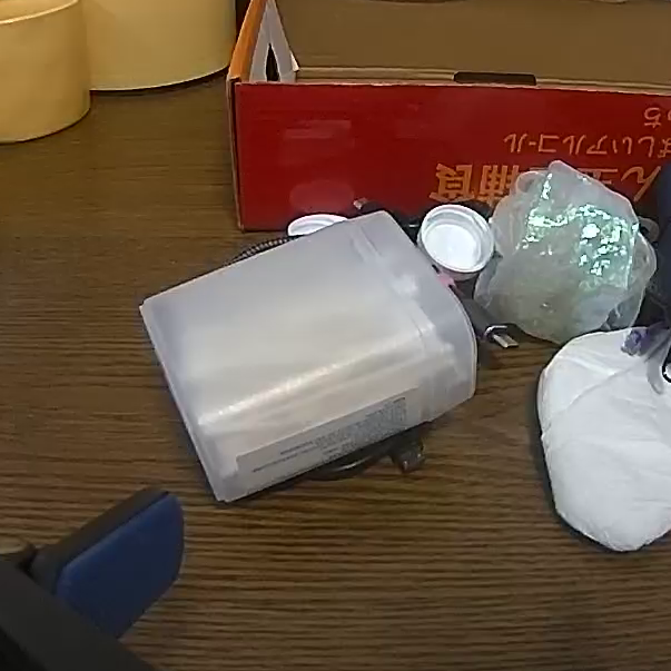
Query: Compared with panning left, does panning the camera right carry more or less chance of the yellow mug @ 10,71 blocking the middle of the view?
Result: Less.
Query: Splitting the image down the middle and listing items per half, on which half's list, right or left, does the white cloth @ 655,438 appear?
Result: Right.
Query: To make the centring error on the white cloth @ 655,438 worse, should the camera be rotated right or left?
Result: Left.
